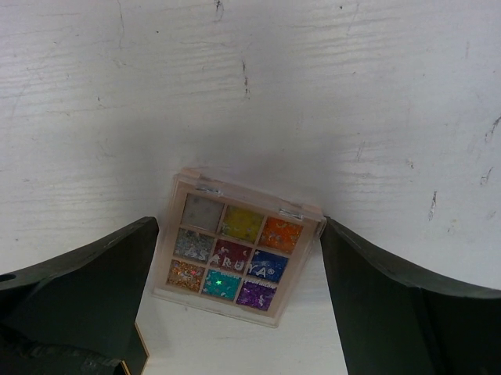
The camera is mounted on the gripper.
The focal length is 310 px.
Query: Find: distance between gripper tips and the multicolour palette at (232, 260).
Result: 0.019 metres
